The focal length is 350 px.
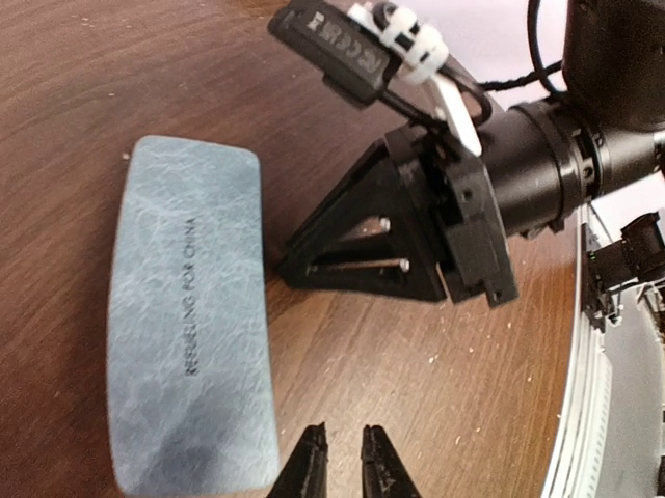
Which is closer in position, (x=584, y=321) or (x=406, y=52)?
(x=406, y=52)

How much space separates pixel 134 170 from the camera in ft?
0.44

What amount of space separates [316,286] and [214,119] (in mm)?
134

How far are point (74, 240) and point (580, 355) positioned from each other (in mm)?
480

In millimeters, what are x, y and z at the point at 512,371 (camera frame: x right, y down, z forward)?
(146, 96, 264)

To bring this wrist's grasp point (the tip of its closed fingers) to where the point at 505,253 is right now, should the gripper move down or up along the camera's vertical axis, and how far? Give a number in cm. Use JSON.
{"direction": "up", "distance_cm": 5.5}

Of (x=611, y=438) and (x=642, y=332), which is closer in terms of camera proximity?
(x=611, y=438)

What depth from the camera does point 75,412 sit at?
113 mm

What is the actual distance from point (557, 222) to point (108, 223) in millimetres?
220

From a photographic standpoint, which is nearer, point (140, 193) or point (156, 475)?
point (156, 475)

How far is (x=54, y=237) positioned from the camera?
13.4cm

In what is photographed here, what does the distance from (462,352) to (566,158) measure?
0.17 meters

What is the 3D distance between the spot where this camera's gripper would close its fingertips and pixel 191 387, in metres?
0.06

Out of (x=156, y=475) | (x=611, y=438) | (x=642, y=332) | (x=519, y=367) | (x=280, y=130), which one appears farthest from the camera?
(x=642, y=332)

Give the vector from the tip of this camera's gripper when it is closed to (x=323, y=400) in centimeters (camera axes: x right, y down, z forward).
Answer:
(-1.1, 2.3, 8.4)

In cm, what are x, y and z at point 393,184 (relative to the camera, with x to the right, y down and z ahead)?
(1.9, -2.8, 12.6)

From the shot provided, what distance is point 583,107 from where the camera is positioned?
0.360ft

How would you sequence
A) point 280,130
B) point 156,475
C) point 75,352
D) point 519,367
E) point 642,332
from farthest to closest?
point 642,332
point 519,367
point 280,130
point 75,352
point 156,475

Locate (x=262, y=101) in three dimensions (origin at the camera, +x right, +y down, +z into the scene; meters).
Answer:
(-0.059, -0.117, 0.237)

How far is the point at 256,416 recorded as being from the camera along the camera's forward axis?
0.410 feet

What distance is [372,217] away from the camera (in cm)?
13.6

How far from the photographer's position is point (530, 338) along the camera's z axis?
295mm

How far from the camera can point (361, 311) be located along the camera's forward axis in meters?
0.21

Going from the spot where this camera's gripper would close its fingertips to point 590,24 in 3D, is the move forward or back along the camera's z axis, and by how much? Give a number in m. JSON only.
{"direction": "back", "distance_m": 0.019}

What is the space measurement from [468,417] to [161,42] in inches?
14.30

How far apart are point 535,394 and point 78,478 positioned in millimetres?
339

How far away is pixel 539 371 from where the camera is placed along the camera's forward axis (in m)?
0.28
